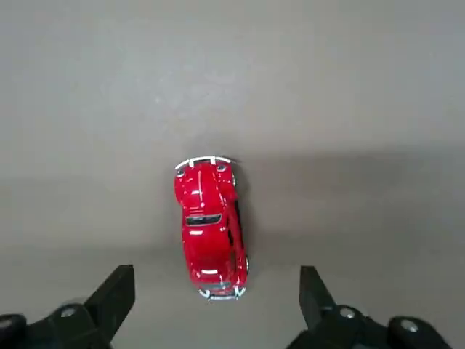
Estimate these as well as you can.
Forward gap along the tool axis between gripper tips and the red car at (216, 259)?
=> about 4.2 cm
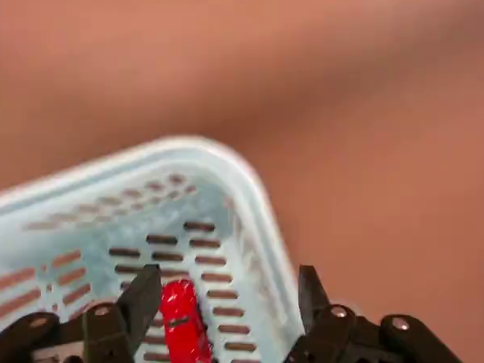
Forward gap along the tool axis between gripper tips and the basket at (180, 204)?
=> about 21.7 cm
